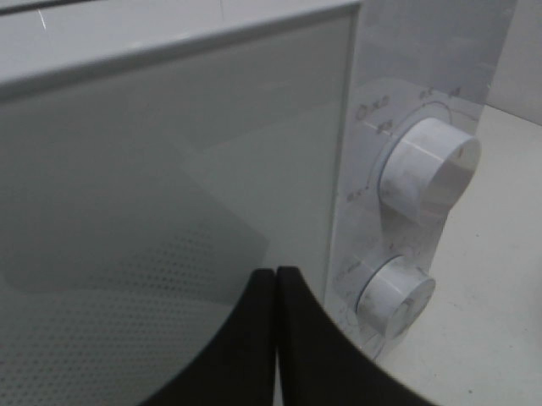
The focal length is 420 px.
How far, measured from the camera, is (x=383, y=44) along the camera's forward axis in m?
0.126

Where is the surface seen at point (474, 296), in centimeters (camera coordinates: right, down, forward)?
(16.8, 9.2, 34.5)

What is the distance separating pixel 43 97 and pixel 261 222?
0.068 metres

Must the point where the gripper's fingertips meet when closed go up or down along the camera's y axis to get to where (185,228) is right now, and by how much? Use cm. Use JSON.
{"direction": "up", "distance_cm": 2.1}

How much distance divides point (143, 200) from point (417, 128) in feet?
0.372

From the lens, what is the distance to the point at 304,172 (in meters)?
0.126

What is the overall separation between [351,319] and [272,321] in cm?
12.8

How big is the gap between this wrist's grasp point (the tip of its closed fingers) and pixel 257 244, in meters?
0.015

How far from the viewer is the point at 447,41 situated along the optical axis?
0.149m

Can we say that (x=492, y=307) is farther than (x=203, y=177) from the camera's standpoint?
Yes

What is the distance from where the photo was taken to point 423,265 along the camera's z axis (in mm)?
241

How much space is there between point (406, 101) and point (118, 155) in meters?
0.108

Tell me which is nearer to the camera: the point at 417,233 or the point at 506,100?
the point at 417,233

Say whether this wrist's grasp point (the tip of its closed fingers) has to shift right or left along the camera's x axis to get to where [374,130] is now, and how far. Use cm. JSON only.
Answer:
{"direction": "right", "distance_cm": 3.7}

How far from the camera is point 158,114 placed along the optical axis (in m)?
0.083

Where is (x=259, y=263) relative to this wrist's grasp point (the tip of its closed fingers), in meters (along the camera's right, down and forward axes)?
(-0.003, -0.007, 0.009)

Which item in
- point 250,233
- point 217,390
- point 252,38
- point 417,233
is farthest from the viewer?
point 417,233

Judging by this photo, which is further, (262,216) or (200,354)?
(262,216)

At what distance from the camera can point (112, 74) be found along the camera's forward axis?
74 mm

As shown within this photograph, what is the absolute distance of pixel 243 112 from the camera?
97mm

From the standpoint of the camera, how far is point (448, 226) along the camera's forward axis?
41.2 cm

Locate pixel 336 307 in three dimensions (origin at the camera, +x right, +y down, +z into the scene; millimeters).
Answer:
(31, 56, 192)

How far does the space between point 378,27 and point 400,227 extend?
0.345 feet

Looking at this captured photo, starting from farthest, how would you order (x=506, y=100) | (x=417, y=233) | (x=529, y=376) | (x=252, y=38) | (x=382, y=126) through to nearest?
1. (x=506, y=100)
2. (x=529, y=376)
3. (x=417, y=233)
4. (x=382, y=126)
5. (x=252, y=38)

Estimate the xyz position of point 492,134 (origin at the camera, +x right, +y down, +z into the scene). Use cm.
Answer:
(29.2, -6.6, 55.3)

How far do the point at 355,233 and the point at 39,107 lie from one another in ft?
0.429

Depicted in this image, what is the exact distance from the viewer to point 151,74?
78mm
